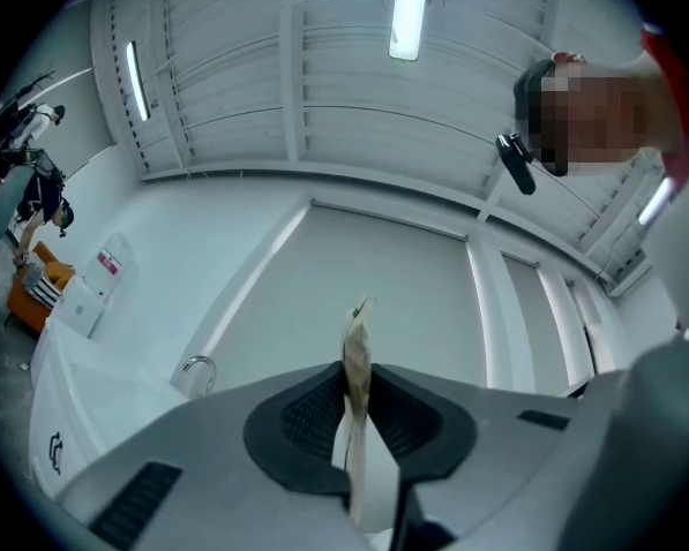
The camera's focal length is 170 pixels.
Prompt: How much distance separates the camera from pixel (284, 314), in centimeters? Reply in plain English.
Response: The estimated depth of pixel (284, 314) from the camera is 94.9 centimeters.

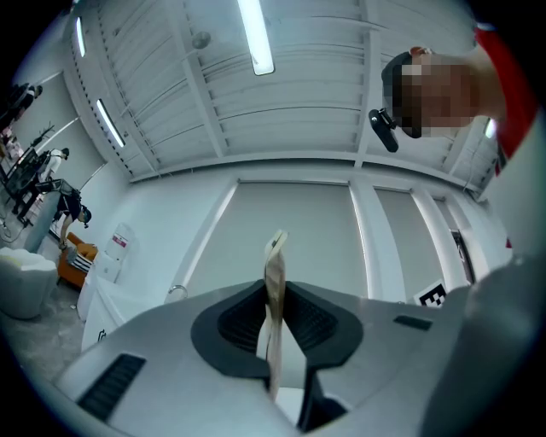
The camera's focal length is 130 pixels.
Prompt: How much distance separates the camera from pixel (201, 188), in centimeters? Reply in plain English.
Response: The estimated depth of pixel (201, 188) from the camera is 164.7 centimeters.

